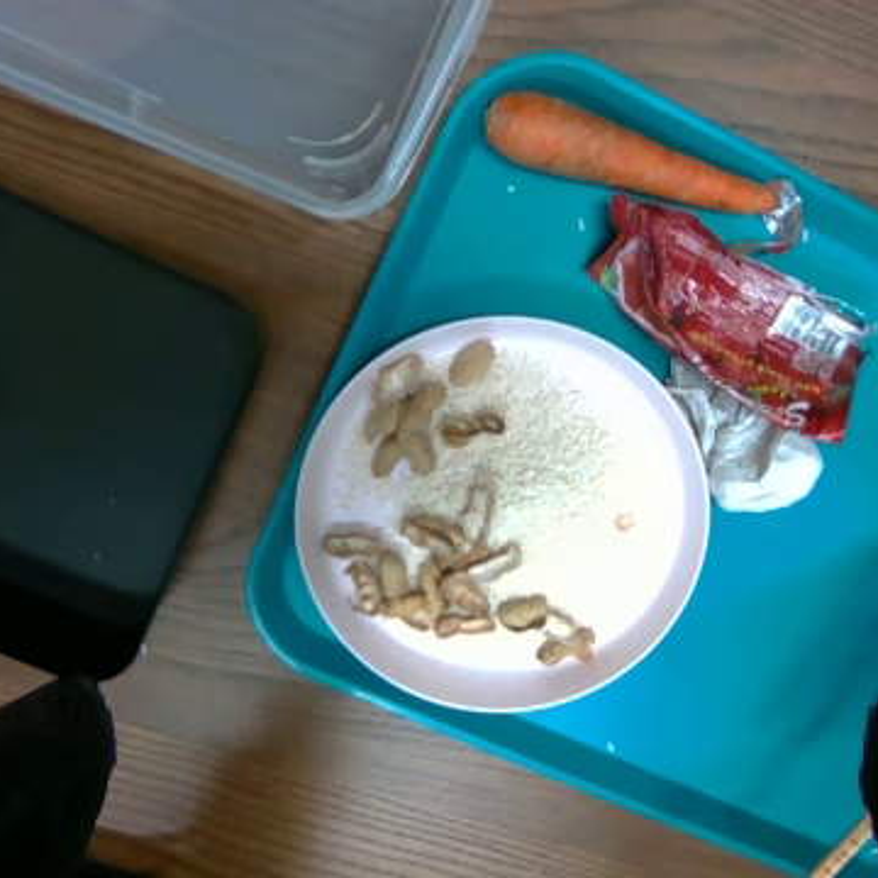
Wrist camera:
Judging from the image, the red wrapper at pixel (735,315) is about twelve centimetres long.
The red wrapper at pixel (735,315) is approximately five centimetres in width.
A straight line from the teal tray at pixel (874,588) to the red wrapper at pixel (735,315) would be sixteen centimetres long.
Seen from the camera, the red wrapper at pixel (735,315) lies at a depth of thirty-five centimetres.
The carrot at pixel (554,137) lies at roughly thirty-two centimetres from the camera.
